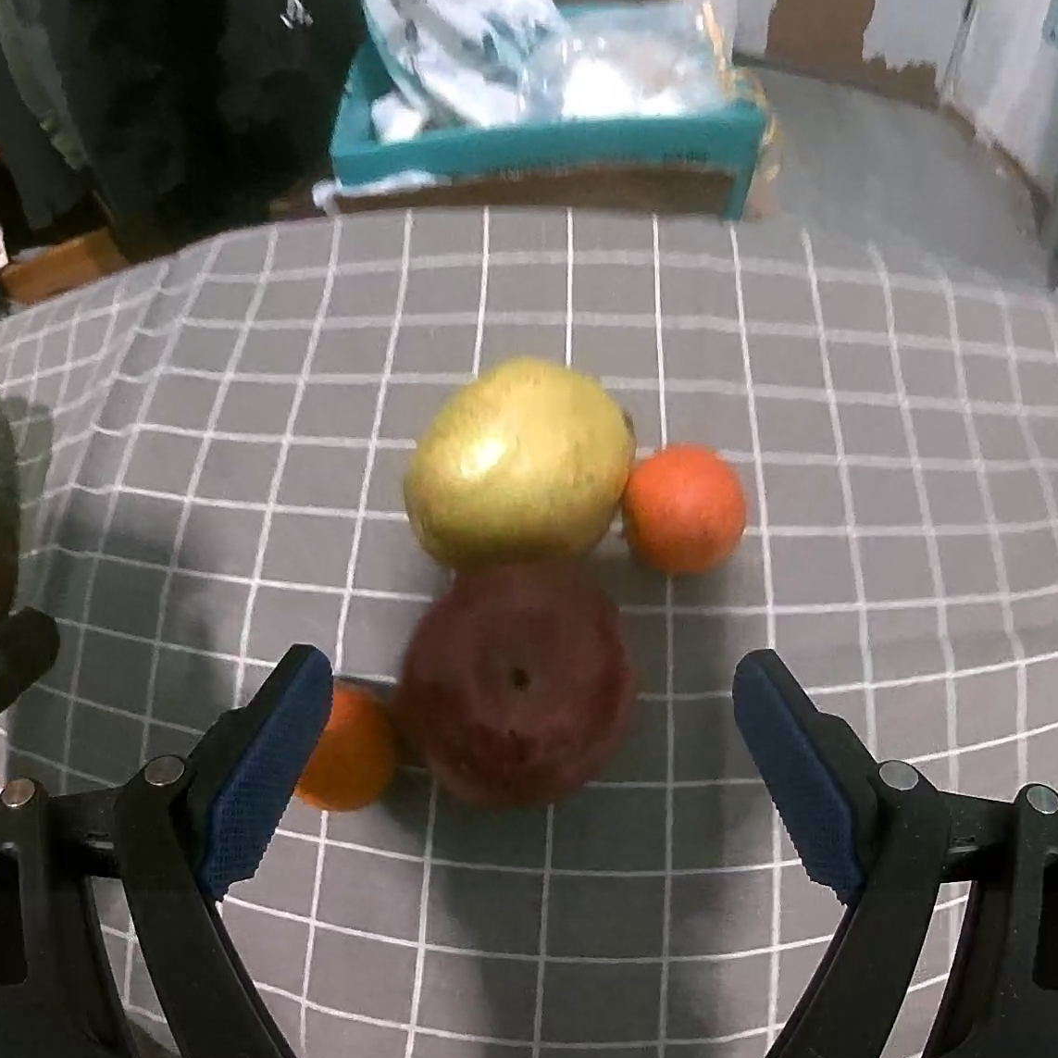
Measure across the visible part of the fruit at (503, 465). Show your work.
True size ≈ 6.5 cm
Edge pixels: (423, 436), (617, 506)
Size in pixels = √((617 - 423)² + (506 - 436)²) = 206 px
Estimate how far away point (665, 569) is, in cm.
19.2
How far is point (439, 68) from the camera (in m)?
0.380
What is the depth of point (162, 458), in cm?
22.3
